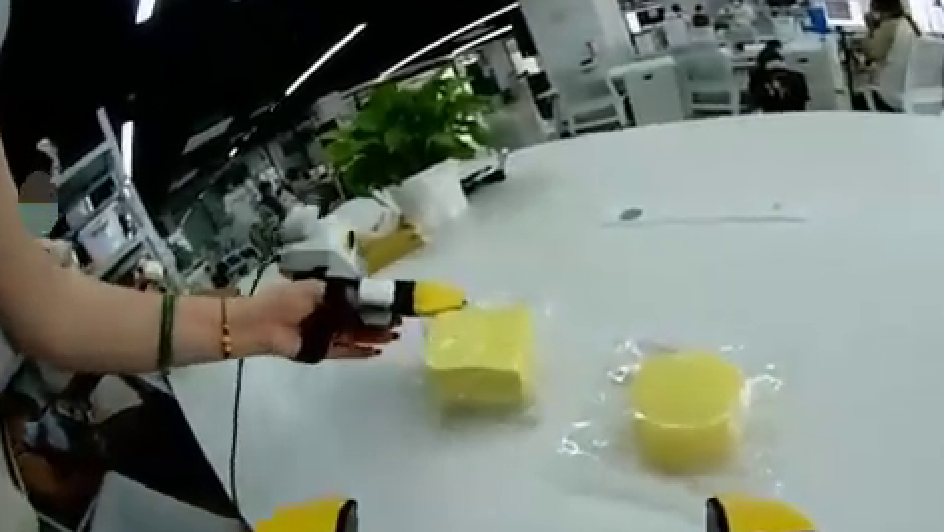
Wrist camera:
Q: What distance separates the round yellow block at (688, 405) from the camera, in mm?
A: 247 mm, roughly.
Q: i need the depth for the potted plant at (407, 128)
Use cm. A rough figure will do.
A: Close to 74 cm.
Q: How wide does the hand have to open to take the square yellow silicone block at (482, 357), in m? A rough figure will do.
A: Approximately 0.09 m.
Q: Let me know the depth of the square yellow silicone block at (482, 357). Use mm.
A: Close to 344 mm.
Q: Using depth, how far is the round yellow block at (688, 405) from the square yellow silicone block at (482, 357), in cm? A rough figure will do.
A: Roughly 17 cm in a straight line.
